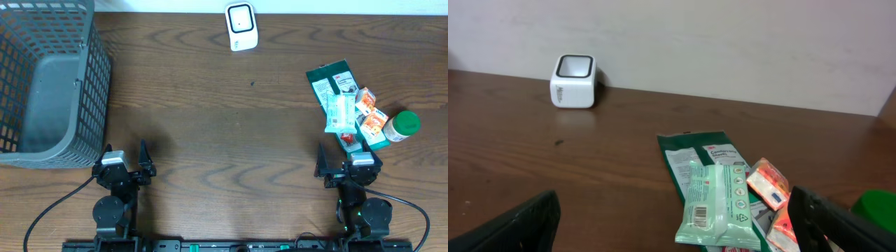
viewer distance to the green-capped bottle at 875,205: 221 millimeters
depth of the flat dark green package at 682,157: 370 millimeters
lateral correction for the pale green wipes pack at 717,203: right
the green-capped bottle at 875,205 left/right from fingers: 202 millimeters to the right
